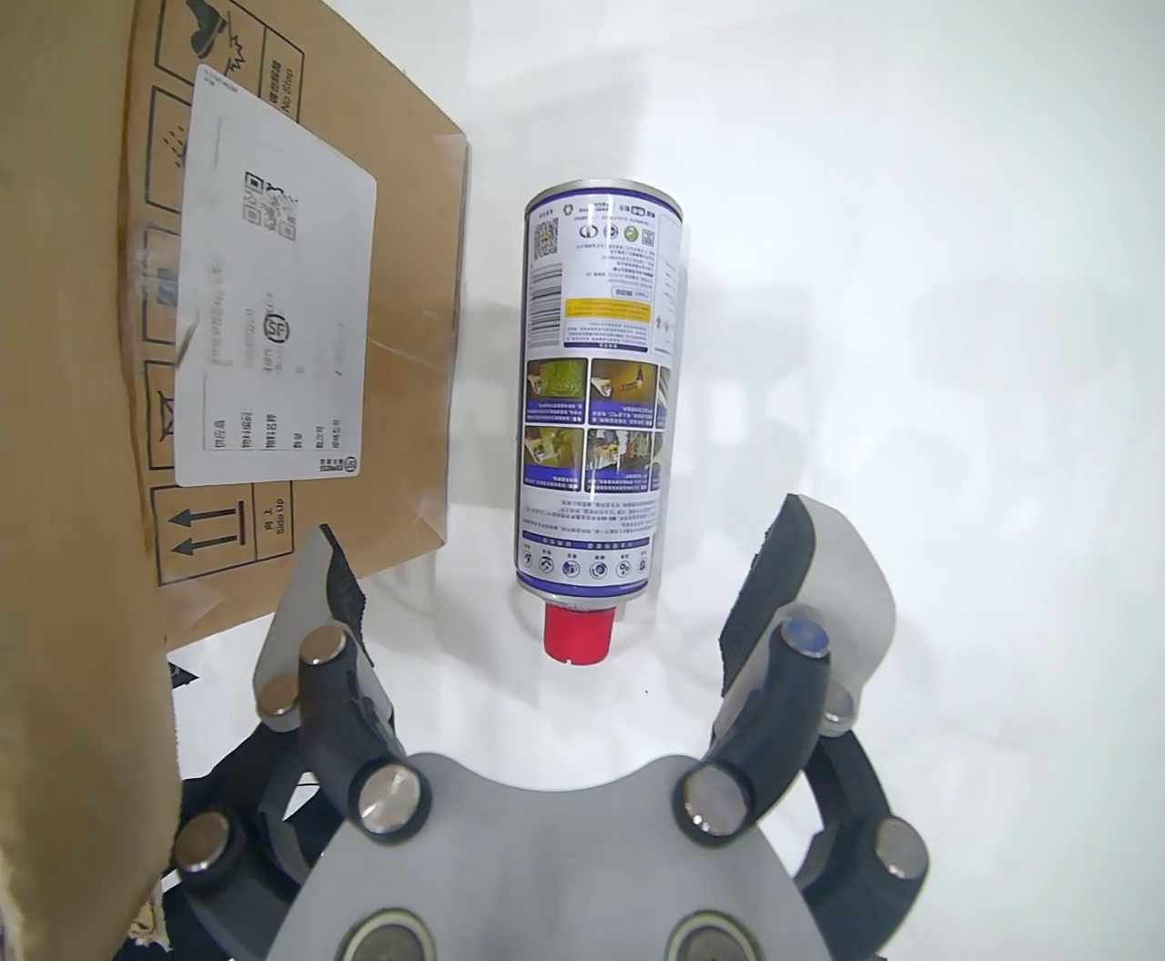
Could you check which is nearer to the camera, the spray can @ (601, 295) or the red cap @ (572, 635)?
The spray can is closest.
